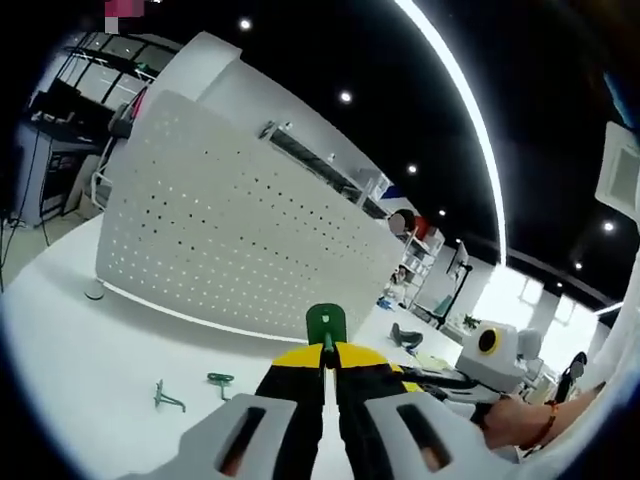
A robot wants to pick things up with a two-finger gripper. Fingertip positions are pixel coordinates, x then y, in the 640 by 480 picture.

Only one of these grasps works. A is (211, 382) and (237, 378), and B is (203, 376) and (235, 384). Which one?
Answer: B

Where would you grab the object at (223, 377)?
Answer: [[202, 376], [236, 382]]

